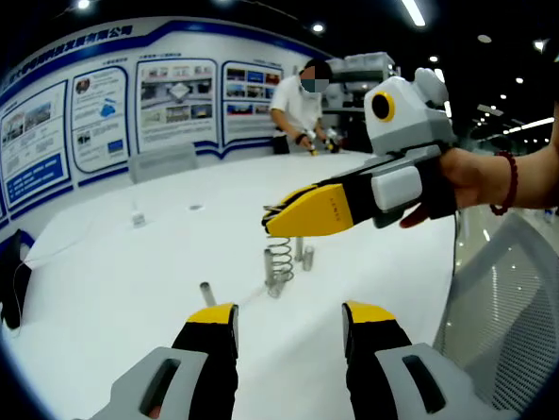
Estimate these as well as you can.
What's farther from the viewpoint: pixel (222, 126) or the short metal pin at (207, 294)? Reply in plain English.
Comparing pixel (222, 126) with the short metal pin at (207, 294), the object at greater depth is pixel (222, 126).
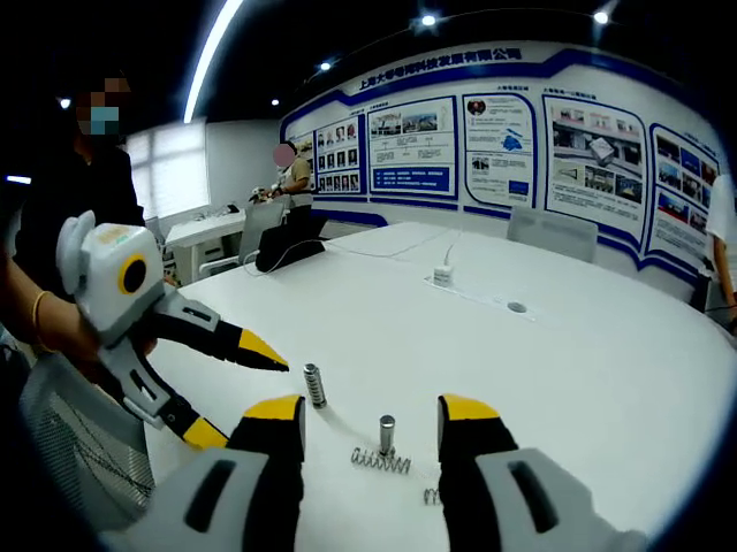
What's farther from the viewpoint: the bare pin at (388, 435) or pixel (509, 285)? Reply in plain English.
Comparing the bare pin at (388, 435) with pixel (509, 285), the object at greater depth is pixel (509, 285).
